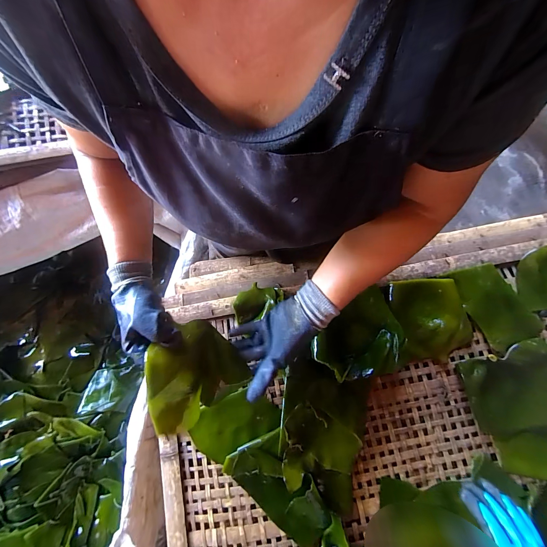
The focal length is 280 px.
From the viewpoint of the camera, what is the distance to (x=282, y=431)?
512mm

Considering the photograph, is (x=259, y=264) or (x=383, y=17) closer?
(x=383, y=17)

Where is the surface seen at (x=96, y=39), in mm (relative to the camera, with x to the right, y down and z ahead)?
(-112, -147, 178)

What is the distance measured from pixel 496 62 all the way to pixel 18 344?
1217 millimetres

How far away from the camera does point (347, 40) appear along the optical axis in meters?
0.159

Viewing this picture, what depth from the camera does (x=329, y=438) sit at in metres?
0.511

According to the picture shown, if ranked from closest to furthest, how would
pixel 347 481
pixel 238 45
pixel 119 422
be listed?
pixel 238 45, pixel 347 481, pixel 119 422

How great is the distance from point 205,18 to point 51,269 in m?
1.046

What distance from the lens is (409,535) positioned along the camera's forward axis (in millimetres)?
486

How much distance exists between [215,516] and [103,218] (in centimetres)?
55.5

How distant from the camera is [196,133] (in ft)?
0.694

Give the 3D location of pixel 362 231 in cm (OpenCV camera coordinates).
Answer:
(11.5, -5.4, 36.4)

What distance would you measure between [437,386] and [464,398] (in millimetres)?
56

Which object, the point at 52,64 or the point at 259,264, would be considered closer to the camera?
the point at 52,64

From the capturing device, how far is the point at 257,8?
15.4 centimetres

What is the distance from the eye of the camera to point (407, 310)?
57.2 cm

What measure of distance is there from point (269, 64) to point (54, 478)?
1.108 m

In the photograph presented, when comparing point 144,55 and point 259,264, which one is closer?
point 144,55

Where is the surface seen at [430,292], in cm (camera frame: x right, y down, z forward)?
(32.2, 3.9, 57.5)

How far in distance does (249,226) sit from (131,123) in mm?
128

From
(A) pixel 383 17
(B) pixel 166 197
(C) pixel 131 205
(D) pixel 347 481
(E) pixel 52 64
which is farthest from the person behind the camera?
(D) pixel 347 481

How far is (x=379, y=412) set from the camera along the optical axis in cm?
54.1

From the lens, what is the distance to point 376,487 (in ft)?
1.687
